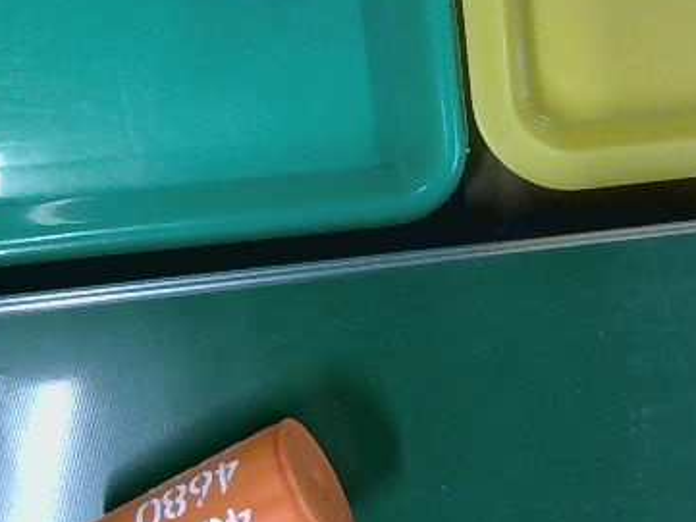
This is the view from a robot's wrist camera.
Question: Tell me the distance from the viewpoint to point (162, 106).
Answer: 34.7 centimeters

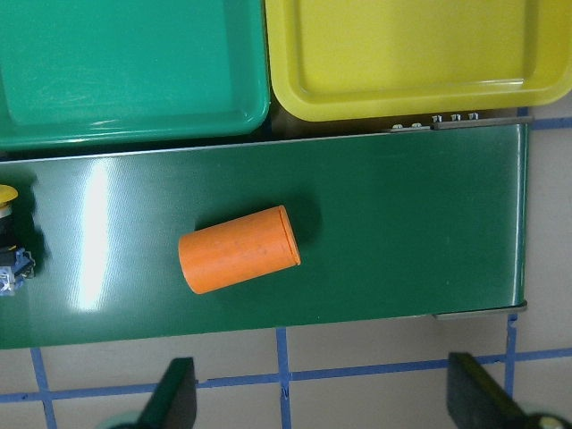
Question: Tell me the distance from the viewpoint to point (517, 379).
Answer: 44.5 centimeters

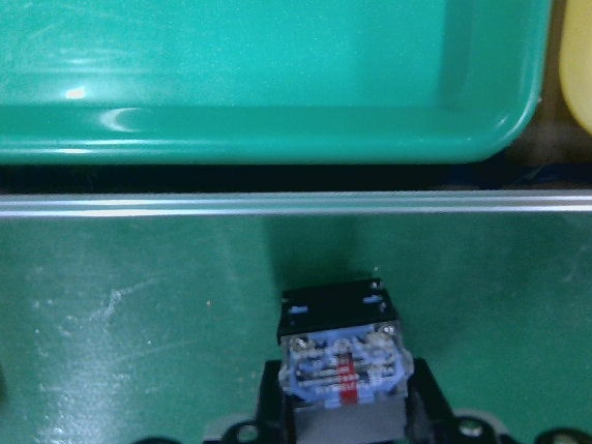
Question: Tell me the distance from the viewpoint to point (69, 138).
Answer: 18.9 centimeters

